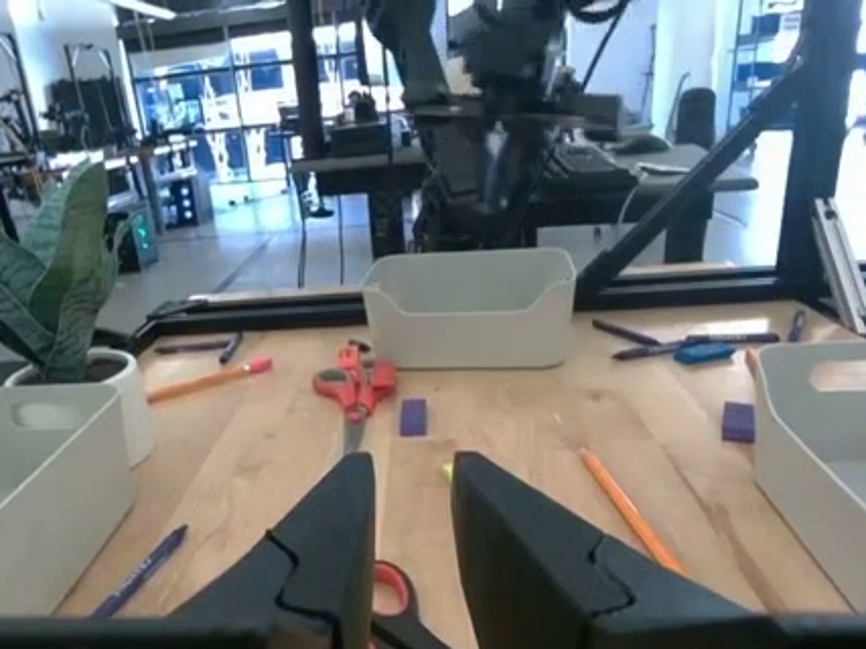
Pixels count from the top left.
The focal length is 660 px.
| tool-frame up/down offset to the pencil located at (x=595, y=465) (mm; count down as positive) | 148 |
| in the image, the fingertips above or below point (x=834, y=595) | above |
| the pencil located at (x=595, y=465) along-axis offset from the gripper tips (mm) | 284 |
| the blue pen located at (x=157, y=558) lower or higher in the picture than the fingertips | lower |
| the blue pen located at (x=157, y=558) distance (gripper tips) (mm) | 316 |
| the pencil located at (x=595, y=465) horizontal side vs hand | right |
